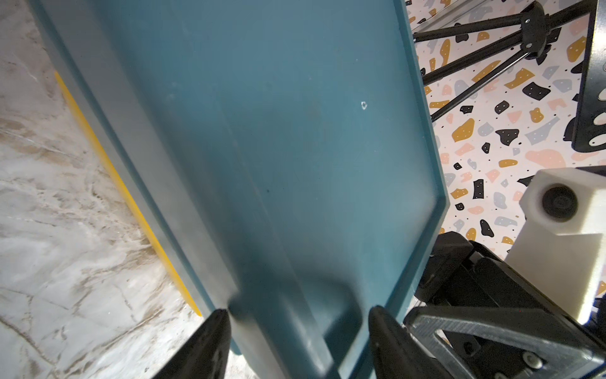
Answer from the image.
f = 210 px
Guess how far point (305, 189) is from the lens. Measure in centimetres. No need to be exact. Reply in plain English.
Its depth is about 8 centimeters.

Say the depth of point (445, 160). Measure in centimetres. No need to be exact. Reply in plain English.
Roughly 65 centimeters.

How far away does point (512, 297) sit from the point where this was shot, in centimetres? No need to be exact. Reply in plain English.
14 centimeters, roughly.

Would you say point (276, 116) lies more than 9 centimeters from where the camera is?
no

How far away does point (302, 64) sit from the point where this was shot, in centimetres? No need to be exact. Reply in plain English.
About 8 centimeters.

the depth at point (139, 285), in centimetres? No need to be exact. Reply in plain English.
22 centimeters from the camera.

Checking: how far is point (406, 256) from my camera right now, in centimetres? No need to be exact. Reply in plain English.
Roughly 13 centimeters.

